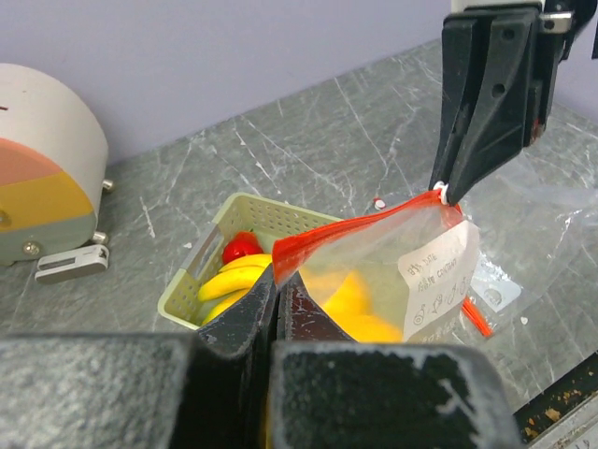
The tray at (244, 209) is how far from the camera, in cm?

56.0 cm

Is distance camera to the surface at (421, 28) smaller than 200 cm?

Yes

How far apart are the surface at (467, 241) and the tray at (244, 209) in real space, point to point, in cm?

35.8 cm

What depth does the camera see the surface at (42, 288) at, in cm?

56.7 cm

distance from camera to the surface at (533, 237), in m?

0.557 m

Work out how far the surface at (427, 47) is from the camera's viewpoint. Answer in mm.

904 mm

